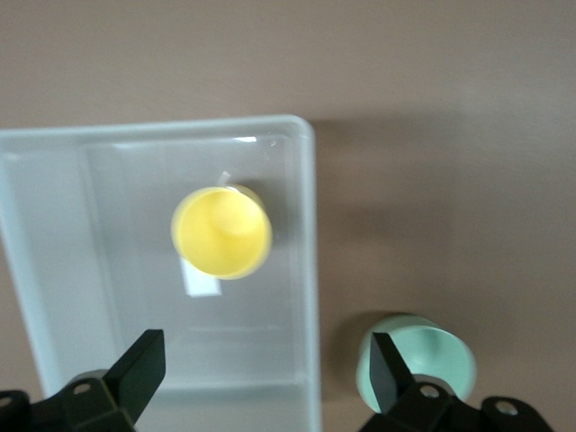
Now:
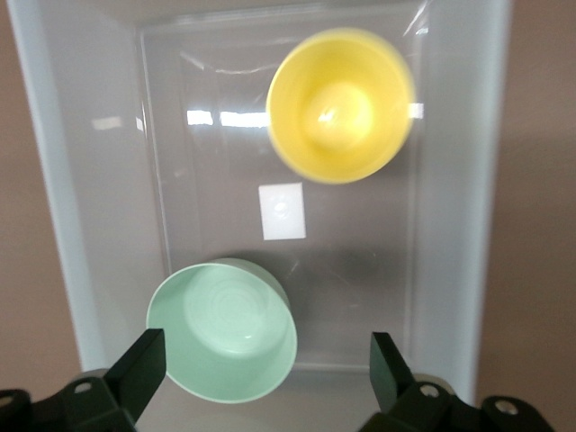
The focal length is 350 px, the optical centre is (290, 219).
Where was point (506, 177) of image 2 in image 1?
[356, 250]
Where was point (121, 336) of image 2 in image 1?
hidden
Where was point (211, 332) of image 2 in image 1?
hidden
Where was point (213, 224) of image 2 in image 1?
[148, 286]
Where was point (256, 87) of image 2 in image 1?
[175, 189]
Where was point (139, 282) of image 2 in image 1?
[90, 335]
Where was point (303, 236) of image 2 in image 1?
[220, 294]
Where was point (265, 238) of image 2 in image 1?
[191, 294]
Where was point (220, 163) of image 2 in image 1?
[151, 242]
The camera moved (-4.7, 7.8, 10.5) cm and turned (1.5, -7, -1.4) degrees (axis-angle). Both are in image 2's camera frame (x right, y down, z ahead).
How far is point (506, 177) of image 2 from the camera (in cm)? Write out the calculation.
Same point in image 1: (356, 250)
Lens distortion: small
Corrected for the turn = (356, 250) rotated by (-1.5, 7, 1.4) degrees = (401, 263)
Shift in x = 401 - 506 = -105 px
Pixels from centre = 401 - 290 = 111 px
Depth = (focal length × move right - pixels from centre × move ahead) / shift = (350 × (-4.7) - 111 × 10.5) / (-105) = (-1645 - 1165.5) / (-105) = -2810.5 / (-105) = 26.8 cm
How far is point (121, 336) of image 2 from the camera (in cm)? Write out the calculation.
Same point in image 1: hidden, so can't triangulate
Depth by eye ≈ 25.8 cm
